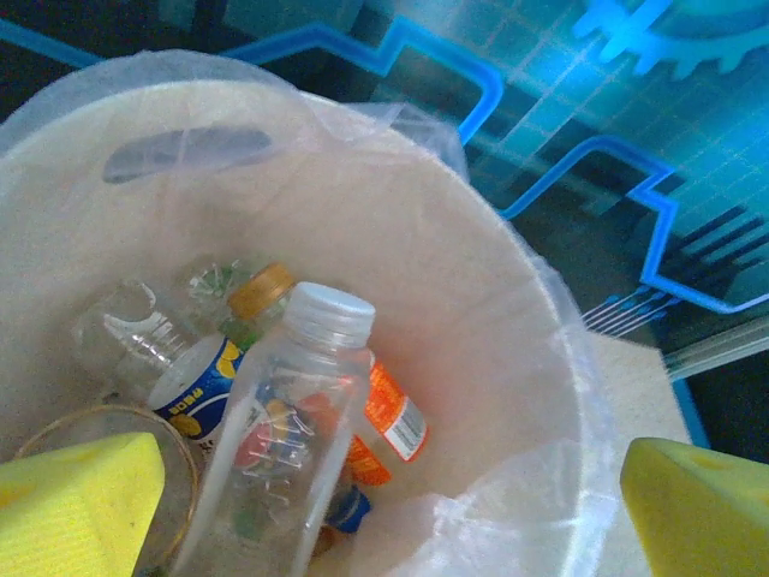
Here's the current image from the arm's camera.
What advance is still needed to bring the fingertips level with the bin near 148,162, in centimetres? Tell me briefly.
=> Looks like 16 centimetres.
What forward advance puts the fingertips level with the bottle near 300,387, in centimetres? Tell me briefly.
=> About 8 centimetres along the axis.
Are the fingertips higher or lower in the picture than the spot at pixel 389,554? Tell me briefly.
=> In the picture, the fingertips appear higher than the spot at pixel 389,554.
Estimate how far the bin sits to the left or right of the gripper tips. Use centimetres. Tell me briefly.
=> Around 12 centimetres to the left.
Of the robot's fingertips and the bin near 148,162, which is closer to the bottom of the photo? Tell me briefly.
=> The robot's fingertips are nearer the bottom of the photo than the bin near 148,162.
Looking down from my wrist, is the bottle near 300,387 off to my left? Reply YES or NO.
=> YES.
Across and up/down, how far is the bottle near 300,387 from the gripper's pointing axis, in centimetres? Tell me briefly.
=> You'd move 4 centimetres to the left and 5 centimetres down.
